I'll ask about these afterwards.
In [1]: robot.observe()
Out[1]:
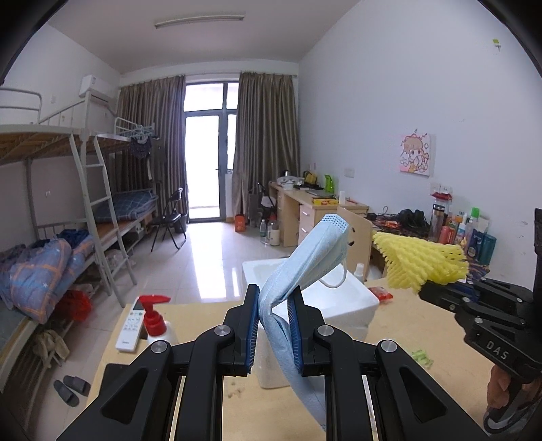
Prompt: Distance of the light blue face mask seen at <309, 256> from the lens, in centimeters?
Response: approx. 11.6 cm

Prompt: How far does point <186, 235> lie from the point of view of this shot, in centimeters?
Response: approx. 305.3 cm

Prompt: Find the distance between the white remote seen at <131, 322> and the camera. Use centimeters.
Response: approx. 35.0 cm

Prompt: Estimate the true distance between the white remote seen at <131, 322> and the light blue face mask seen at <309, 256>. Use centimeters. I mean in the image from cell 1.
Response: approx. 45.4 cm

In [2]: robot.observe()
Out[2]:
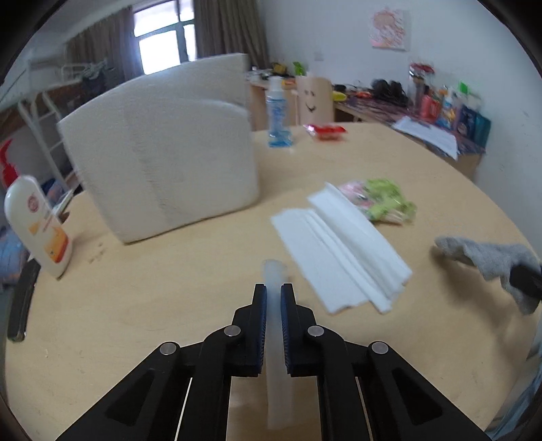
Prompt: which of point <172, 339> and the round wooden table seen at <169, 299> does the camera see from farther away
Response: the round wooden table seen at <169, 299>

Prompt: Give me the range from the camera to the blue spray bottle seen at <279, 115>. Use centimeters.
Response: approx. 31.8 cm

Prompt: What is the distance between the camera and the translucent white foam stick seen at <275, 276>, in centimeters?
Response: approx. 15.4 cm

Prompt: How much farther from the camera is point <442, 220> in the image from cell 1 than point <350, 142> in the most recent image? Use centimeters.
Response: 48.5 cm

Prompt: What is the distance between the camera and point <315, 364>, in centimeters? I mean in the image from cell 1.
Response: approx. 6.1 cm

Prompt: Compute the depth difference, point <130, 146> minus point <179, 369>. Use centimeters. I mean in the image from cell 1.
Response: approx. 206.8 cm

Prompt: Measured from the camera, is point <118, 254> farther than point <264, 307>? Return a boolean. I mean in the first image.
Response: true

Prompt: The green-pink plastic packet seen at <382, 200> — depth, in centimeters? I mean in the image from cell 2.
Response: approx. 19.0 cm

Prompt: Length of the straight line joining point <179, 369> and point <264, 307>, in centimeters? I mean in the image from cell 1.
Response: approx. 5.1 cm

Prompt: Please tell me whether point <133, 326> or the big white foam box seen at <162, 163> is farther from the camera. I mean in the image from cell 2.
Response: the big white foam box seen at <162, 163>

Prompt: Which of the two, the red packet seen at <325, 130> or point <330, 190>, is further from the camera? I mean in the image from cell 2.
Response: the red packet seen at <325, 130>

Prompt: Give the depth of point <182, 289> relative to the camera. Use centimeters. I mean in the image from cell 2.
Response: approx. 15.8 cm

